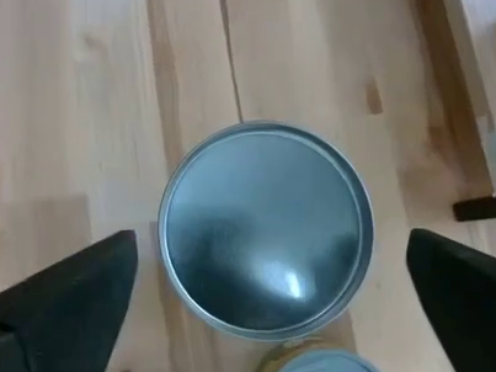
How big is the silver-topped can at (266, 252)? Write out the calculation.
Real span ≈ 7.1 cm
Endpoints: (266, 123), (266, 340)
Span in pixels = 340 - 123 = 217 px
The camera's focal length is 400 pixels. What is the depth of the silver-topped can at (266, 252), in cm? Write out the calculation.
Depth = focal length · real span / span in pixels = 400 · 7.1 / 217 = 13.1 cm
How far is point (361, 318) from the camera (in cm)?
22.3
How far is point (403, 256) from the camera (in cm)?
23.2
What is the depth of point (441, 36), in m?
0.258
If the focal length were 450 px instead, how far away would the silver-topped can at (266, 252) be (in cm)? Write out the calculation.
Depth = focal length · real span / span in pixels = 450 · 7.1 / 217 = 14.7 cm
